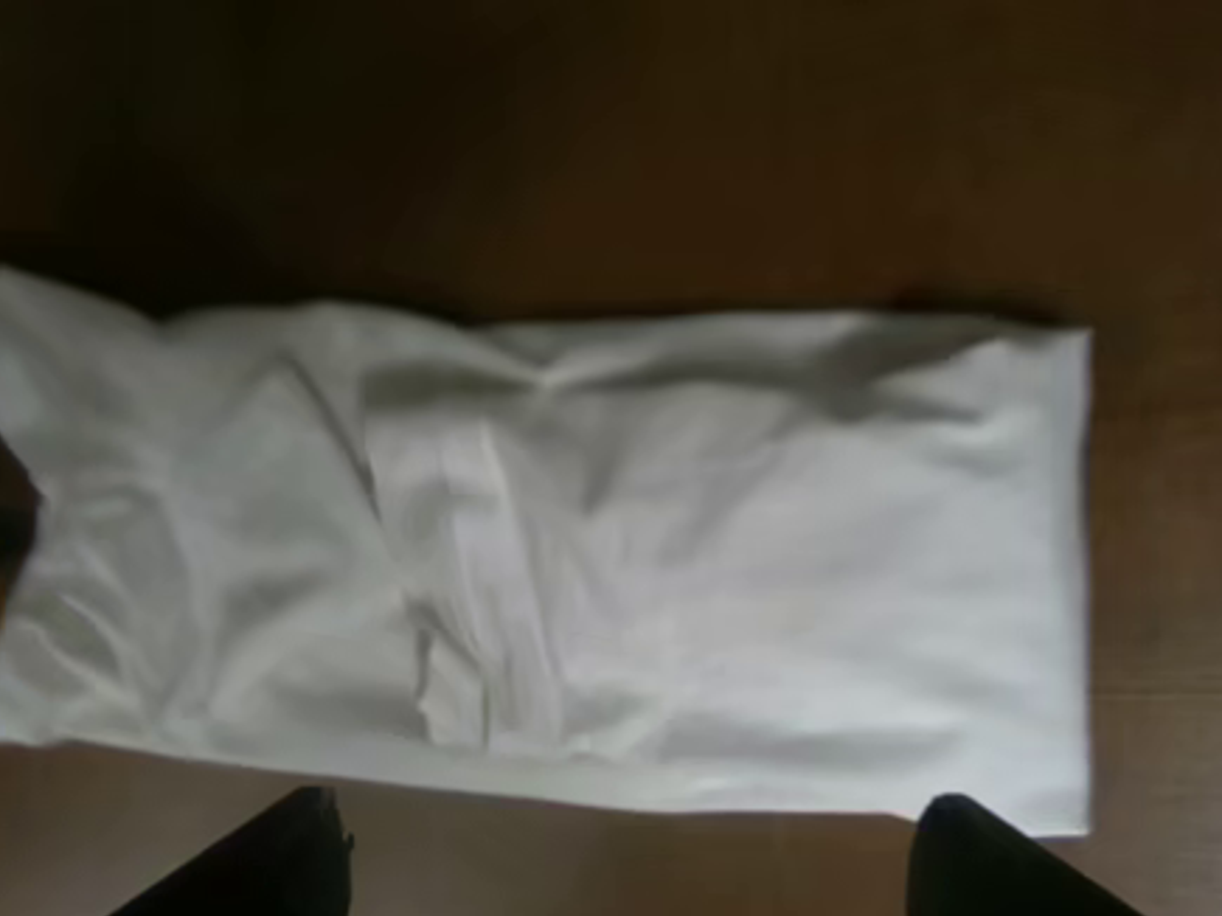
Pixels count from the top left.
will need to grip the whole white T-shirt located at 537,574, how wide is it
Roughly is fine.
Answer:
Around 0.17m.
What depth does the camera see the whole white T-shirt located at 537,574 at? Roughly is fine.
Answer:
Around 0.33m.
